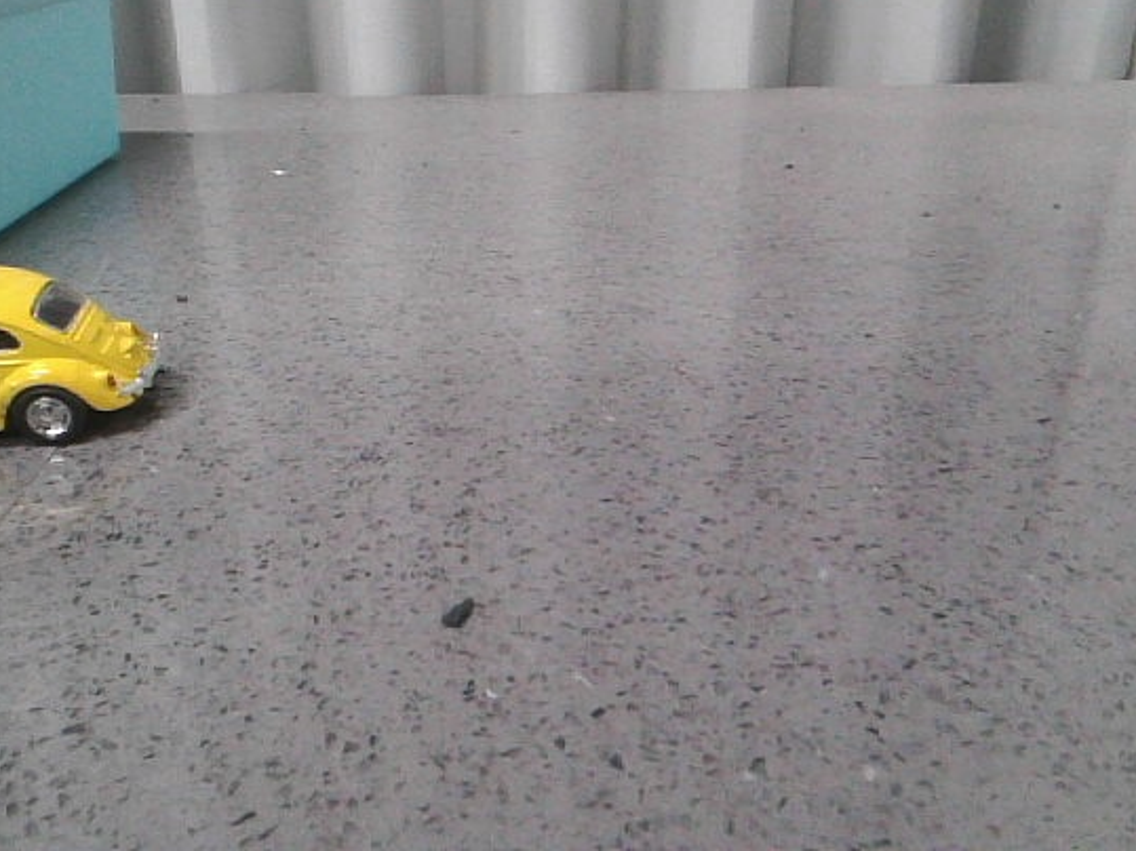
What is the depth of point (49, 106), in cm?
47.8
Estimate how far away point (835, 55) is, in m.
0.77
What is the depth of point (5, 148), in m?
0.44
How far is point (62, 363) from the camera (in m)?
0.27
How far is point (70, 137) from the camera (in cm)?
50.5
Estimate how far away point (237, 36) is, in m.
0.72
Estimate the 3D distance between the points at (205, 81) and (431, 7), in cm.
16.7
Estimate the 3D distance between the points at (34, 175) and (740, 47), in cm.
46.2
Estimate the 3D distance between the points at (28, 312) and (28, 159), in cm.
21.7
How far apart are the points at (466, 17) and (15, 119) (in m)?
0.40
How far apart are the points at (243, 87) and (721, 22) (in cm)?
33.6
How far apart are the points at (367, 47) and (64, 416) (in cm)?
48.8
